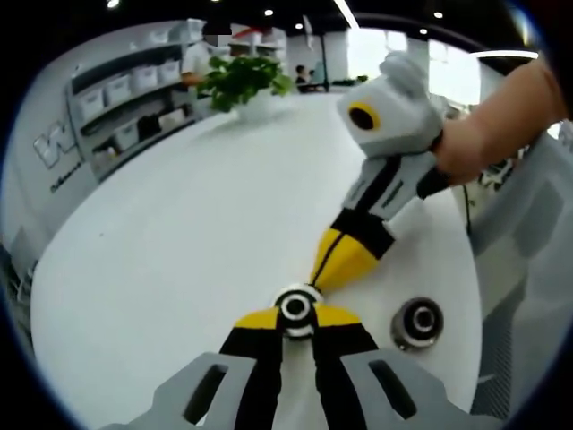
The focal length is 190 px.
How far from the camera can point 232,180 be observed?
308 mm

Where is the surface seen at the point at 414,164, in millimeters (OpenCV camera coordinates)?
(89, -41, 113)

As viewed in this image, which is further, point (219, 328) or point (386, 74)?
point (219, 328)

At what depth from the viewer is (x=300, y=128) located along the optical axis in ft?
1.66

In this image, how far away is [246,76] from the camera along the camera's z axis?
49.9cm

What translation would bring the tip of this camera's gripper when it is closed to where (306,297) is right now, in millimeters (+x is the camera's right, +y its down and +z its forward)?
(7, -3, 13)

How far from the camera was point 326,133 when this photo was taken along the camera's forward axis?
450mm

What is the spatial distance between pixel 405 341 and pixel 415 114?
15.6 centimetres

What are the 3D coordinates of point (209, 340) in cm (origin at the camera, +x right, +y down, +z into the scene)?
(-6.7, 9.8, 12.2)

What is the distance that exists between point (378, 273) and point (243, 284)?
0.404ft

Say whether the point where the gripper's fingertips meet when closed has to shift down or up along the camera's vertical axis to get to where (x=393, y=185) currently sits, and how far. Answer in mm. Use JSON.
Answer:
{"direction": "up", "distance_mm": 83}

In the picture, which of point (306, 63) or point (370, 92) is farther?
point (306, 63)

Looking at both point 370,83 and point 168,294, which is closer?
point 370,83

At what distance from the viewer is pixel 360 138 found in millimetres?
146

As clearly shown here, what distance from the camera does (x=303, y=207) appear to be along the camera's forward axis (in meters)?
0.23

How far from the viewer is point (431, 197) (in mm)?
227

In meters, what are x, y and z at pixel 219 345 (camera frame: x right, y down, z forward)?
(-0.058, 0.099, 0.120)

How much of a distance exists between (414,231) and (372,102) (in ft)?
0.48

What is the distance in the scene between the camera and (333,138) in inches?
16.54

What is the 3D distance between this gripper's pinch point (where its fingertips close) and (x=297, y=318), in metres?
0.009

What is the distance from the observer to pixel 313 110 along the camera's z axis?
2.374 ft

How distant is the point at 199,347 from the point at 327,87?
2115 mm

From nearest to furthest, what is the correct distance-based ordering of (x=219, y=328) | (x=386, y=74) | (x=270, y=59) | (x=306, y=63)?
1. (x=386, y=74)
2. (x=219, y=328)
3. (x=270, y=59)
4. (x=306, y=63)

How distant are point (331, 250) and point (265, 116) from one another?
0.67 m

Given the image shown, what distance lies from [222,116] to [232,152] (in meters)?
0.77

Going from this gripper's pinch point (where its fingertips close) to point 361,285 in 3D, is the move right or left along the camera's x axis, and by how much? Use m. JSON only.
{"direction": "right", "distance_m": 0.056}

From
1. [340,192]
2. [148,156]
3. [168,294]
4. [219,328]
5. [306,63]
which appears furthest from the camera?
[306,63]
